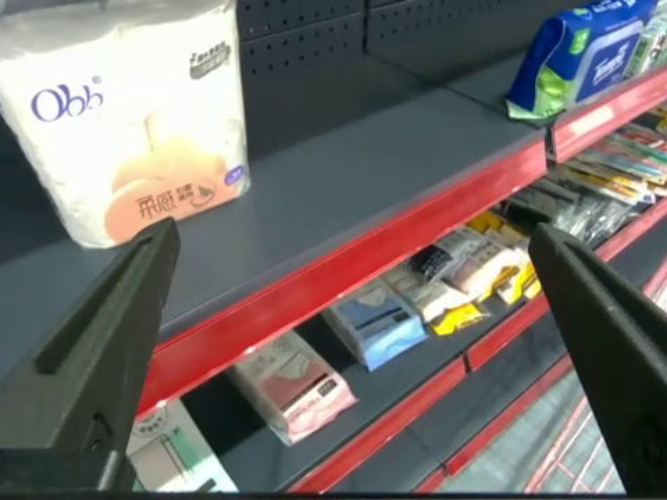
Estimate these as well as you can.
Please tell me the depth of the tissue pack at (122, 118) as seen from the camera. Answer: roughly 30.8 cm
Of point (11, 49) and point (220, 204), which has the smaller depth? Answer: point (11, 49)
camera to point (327, 417) distance pls Answer: roughly 67.0 cm
How far is the shelf at (338, 181) from where the picture was taken? Answer: roughly 42.1 cm
From this vantage point, how far off is point (455, 40)? Answer: roughly 70.4 cm
What is the distance between the camera and point (254, 343)? Answer: roughly 34.5 cm
